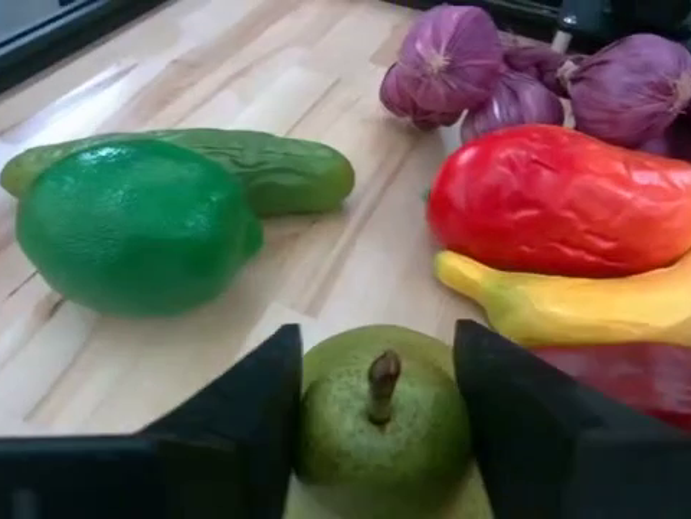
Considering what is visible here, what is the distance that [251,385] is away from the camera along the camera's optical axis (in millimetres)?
73

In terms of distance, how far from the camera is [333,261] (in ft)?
0.718

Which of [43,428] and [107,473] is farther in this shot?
[43,428]

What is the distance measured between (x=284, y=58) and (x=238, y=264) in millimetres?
214

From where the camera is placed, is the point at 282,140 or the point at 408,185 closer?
the point at 282,140

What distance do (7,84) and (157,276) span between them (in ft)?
0.750

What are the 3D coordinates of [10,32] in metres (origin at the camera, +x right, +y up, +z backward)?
(-0.222, 0.150, -0.300)

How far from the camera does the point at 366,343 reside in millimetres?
104

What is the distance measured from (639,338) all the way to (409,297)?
88 mm

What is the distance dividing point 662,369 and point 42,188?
0.219 metres

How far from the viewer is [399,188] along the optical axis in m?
0.255

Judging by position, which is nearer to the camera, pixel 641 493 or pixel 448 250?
pixel 641 493

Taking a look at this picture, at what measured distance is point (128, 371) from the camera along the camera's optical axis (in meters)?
0.176

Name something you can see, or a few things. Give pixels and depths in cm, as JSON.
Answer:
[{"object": "green pear", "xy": [379, 424], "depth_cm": 8.6}]

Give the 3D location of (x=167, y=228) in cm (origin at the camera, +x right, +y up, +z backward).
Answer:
(-5.9, 1.0, -15.3)

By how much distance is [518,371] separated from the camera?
7.9 cm

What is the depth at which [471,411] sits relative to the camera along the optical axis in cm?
9.4

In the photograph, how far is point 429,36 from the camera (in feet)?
0.701
